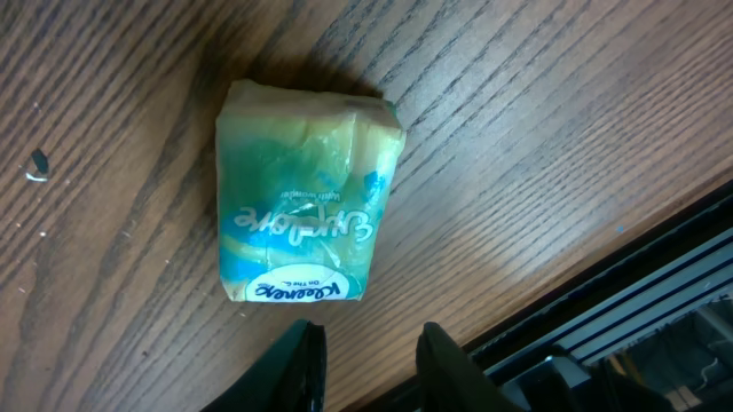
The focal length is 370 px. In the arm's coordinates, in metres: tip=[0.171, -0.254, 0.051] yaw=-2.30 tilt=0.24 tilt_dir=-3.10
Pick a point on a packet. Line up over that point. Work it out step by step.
Packet: at (309, 144)
Spot straight below the gripper: (348, 251)
Offset right in the picture ≈ -0.010 m
Offset up in the picture ≈ 0.038 m
Picture right, in the arm's axes = (cos(yaw), sin(yaw)) = (cos(-2.30), sin(-2.30)) = (-0.666, -0.746)
Picture up, in the arm's axes = (-sin(yaw), cos(yaw)) = (0.746, -0.666)
Move = offset right × picture right + offset up × picture up = -0.010 × (-0.666, -0.746) + 0.038 × (0.746, -0.666) = (0.035, -0.018) m
Target = tip + move = (0.171, -0.254) + (0.035, -0.018) = (0.206, -0.272) m
Distance to move = √(0.035² + (-0.018)²) = 0.039 m
Lined up already (within 0.02 m)? 0.039 ≥ 0.02, so no
